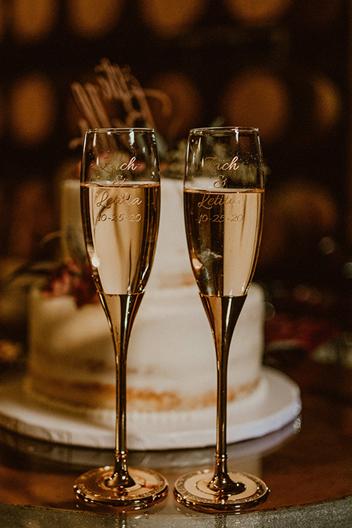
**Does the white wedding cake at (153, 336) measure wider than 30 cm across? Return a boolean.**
False

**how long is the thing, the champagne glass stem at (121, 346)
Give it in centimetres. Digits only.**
13.8

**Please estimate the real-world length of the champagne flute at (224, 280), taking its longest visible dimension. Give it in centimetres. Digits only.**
26.2

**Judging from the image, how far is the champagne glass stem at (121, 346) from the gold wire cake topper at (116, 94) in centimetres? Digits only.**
30.2

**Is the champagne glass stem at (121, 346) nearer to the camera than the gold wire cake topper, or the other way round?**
champagne glass stem

